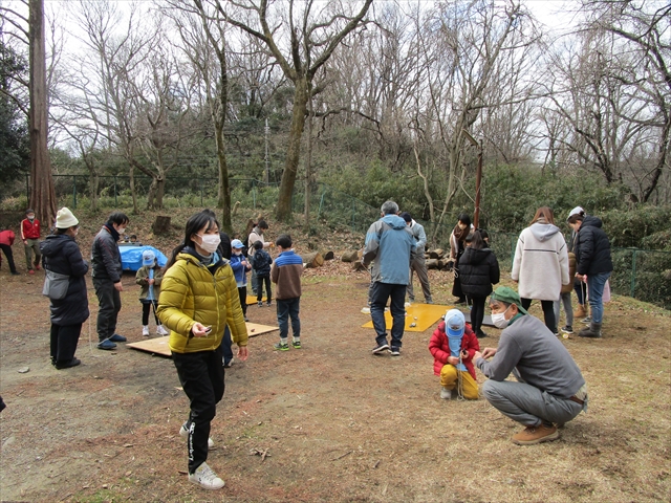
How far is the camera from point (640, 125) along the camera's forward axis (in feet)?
54.6

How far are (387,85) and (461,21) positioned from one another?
12.0 metres

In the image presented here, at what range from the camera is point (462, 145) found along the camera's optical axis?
740 inches

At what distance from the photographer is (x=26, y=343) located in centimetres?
741

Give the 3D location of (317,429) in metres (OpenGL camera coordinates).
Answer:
(-0.16, -1.51, -4.13)

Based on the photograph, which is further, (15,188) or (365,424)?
(15,188)

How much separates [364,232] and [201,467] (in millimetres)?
17859

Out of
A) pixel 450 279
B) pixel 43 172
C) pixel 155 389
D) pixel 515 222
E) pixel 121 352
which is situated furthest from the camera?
pixel 515 222

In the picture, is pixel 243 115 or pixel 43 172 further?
pixel 243 115

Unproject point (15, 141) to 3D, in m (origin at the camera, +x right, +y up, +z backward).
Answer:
(-12.26, 4.19, -18.61)

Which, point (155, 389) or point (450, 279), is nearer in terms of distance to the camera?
point (155, 389)

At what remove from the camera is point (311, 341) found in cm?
721

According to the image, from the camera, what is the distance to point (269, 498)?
123 inches

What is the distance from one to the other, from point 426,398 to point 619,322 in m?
5.25

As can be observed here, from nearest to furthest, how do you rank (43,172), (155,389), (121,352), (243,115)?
1. (155,389)
2. (121,352)
3. (43,172)
4. (243,115)

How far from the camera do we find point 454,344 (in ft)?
15.0

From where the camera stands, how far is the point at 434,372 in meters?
5.10

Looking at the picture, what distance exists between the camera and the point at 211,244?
330cm

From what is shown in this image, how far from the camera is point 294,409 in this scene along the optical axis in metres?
4.59

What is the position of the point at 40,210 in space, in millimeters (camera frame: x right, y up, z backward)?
(-9491, 1332, -15641)

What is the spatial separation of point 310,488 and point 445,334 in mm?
2019

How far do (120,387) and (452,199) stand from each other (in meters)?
17.1

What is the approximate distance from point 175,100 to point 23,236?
1496 centimetres
